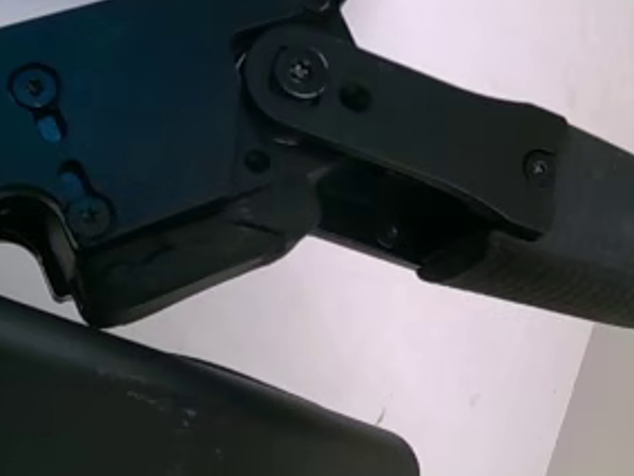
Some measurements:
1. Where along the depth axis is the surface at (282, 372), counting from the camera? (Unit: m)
0.288 m
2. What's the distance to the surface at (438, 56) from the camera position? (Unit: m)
0.339 m
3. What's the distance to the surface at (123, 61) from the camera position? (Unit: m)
0.075 m
